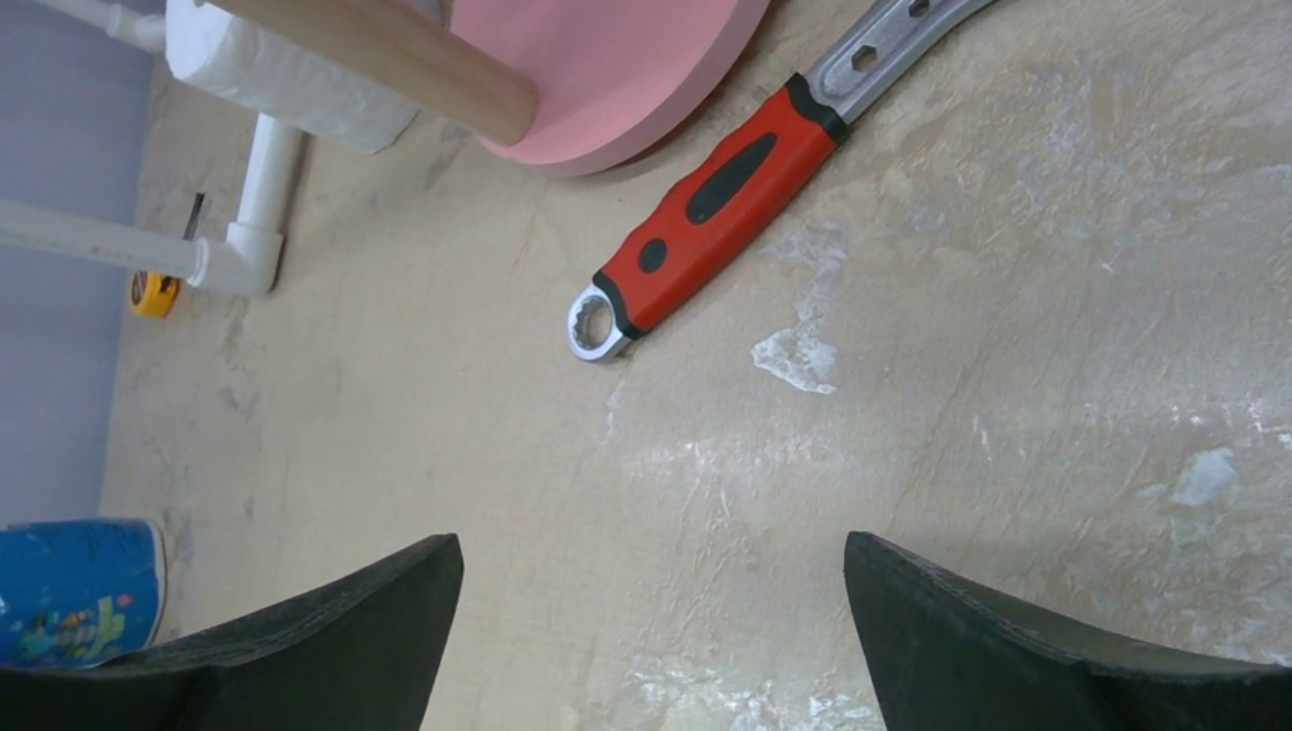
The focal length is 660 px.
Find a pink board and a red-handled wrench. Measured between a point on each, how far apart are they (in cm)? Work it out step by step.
Pink board: pixel (625, 60), depth ~ 24.9 cm
Red-handled wrench: pixel (724, 201), depth ~ 23.1 cm
Gap in the image plane ~ 6.9 cm
Depth gap = 24.9 - 23.1 = 1.8 cm
Total distance = sqrt(gap in the image plane**2 + depth gap**2) = sqrt(6.9**2 + 1.8**2) = 7.1 cm
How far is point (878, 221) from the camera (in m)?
0.214
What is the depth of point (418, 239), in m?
0.370
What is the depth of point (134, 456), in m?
0.616
